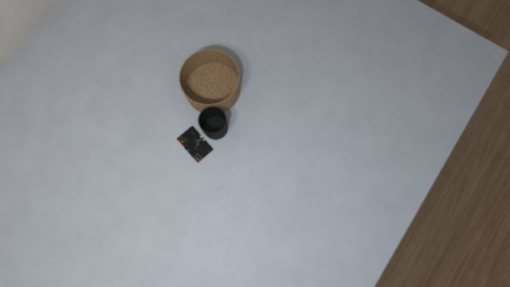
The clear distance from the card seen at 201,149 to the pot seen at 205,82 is 41 mm.
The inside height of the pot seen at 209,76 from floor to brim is 71 mm.
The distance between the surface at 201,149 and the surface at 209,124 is 68 mm.
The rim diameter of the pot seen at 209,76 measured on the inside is 143 mm.
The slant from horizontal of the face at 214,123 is 0°.
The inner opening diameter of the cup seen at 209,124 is 64 mm.
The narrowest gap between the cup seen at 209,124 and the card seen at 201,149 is 9 mm.
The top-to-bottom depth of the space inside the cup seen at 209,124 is 65 mm.
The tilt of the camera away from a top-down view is 13°.
